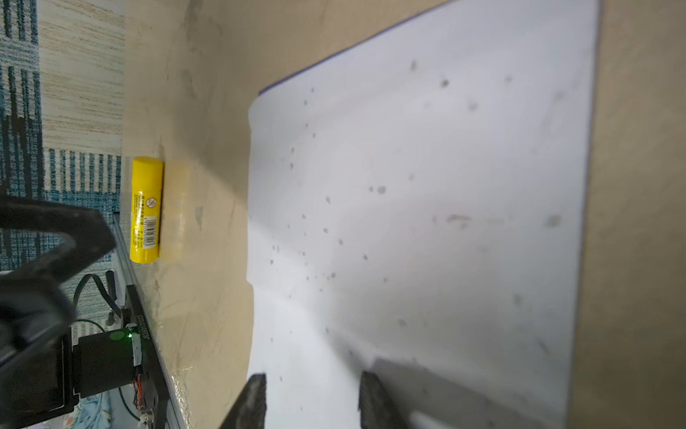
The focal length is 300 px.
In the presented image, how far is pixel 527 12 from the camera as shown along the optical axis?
67 millimetres

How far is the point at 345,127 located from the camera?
0.104 metres

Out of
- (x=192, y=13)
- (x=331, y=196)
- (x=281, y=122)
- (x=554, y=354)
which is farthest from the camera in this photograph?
(x=192, y=13)

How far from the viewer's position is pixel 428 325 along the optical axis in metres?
0.084

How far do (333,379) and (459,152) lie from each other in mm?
84

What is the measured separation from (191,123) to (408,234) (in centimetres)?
19.4

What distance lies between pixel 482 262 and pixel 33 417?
398mm

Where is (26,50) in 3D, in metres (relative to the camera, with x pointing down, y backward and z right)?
(-0.226, -0.402, -0.465)

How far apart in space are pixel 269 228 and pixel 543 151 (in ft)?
0.352

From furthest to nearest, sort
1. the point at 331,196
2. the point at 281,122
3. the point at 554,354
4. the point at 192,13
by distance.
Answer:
the point at 192,13 → the point at 281,122 → the point at 331,196 → the point at 554,354

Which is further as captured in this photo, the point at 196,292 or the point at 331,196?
the point at 196,292

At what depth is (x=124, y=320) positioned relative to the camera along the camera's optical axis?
382mm

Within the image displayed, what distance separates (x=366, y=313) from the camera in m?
0.099

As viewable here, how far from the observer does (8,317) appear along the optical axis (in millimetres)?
69

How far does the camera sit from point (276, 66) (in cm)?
13.3

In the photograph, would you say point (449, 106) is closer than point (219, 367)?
Yes

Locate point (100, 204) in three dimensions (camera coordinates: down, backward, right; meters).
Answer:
(-0.018, -0.531, -0.463)

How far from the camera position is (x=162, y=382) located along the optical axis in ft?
0.957

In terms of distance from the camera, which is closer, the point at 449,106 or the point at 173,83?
the point at 449,106

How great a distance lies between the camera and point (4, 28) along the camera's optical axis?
381mm

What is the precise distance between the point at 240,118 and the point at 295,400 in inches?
5.19

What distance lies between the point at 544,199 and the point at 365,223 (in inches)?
1.87

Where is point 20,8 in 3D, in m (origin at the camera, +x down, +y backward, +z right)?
(-0.271, -0.385, -0.454)
